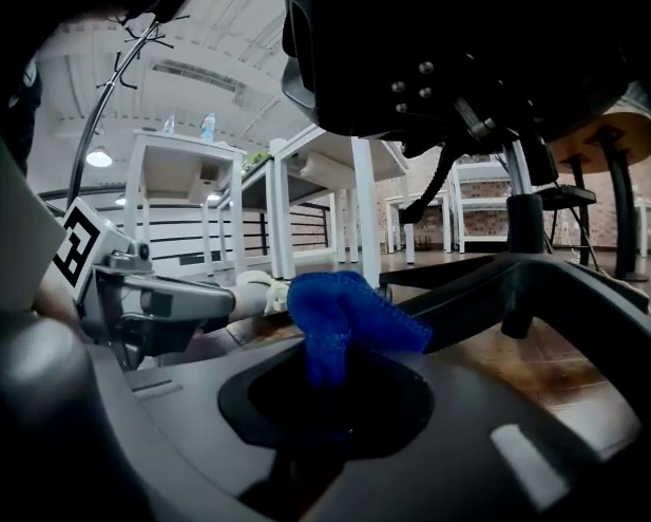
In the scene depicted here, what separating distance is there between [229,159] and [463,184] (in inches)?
111.62

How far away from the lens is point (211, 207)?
171.3 centimetres

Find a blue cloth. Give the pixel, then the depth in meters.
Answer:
(347, 317), 0.099 meters

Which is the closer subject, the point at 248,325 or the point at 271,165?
the point at 248,325

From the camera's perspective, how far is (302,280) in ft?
0.346

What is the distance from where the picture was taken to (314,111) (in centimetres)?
16.4

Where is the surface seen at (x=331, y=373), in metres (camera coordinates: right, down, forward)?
(0.004, 0.072, 0.090)

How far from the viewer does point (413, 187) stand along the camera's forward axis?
2.277m

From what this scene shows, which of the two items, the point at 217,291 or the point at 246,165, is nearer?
the point at 217,291

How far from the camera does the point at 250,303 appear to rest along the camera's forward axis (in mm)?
315

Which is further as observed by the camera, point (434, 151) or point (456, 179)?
point (434, 151)

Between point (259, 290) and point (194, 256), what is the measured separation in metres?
1.855

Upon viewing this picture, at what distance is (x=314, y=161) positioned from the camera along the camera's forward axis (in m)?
0.805

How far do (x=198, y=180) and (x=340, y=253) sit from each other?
1.216 metres

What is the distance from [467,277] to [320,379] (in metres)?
0.164

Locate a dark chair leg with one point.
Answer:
[516,290]

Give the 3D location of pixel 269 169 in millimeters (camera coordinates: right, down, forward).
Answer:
(-337, -546, 853)

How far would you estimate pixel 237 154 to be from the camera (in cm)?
72.6

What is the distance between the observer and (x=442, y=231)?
205.6cm
